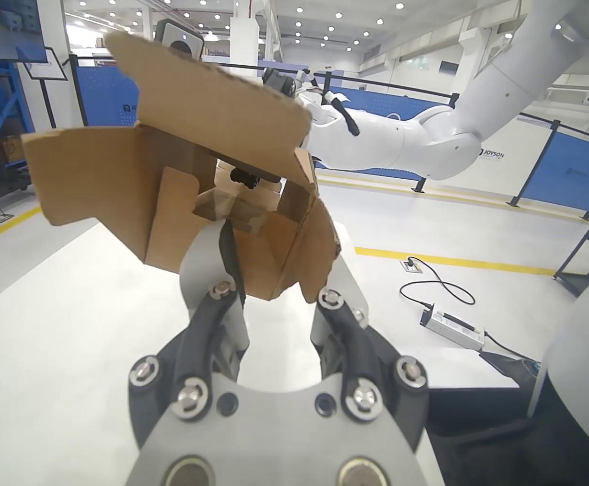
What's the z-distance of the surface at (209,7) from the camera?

~409.9 cm

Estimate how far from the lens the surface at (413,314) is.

~126.3 cm

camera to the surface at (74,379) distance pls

~22.3 cm

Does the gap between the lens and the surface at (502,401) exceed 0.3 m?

yes

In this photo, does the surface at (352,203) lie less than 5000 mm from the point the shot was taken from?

yes

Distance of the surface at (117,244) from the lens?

~42.8 cm

